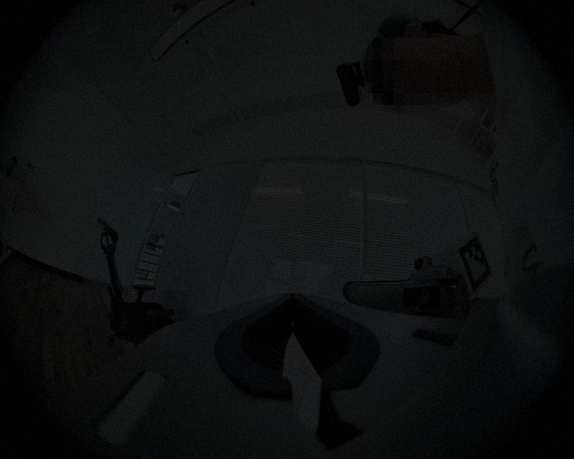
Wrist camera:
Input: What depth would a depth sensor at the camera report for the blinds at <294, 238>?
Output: 43 in
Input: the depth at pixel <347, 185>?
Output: 45 in
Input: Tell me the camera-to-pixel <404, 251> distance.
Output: 33 in
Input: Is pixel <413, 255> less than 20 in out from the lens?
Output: no
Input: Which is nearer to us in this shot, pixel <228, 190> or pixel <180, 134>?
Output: pixel <228, 190>
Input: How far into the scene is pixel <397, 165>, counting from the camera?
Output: 43 in
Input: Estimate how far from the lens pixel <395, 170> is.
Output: 42 in
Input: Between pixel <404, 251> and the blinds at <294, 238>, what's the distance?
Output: 34 in
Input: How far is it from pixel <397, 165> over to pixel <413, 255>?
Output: 36 in
